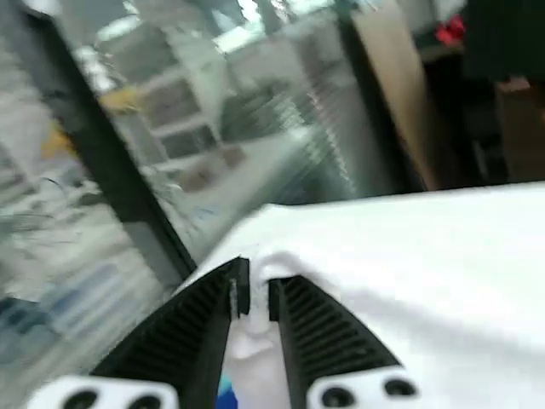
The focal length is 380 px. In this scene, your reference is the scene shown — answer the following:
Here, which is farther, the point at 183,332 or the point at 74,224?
the point at 74,224

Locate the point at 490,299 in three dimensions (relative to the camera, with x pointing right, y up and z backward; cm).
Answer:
(19.9, -8.7, -35.3)

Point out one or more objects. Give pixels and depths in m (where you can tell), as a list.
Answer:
- tan board (396, 94): 1.465 m
- black-framed glass partition (106, 153)

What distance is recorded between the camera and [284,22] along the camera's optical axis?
1.05 meters

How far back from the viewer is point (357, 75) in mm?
1323

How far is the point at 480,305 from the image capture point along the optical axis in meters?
0.35

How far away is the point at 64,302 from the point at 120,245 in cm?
11.8

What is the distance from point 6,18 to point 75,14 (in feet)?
0.39

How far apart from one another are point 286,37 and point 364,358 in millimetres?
1087

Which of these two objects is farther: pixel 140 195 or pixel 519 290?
pixel 140 195

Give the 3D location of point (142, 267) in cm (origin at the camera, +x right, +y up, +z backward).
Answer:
(-22.9, -11.2, -67.6)

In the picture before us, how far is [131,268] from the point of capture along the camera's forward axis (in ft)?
2.17

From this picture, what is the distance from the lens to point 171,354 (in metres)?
0.09

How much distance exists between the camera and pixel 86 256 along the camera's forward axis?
610mm

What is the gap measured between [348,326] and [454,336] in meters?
0.29

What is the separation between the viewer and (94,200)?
2.053 ft

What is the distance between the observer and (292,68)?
3.490ft

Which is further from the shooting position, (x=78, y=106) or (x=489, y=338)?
(x=78, y=106)
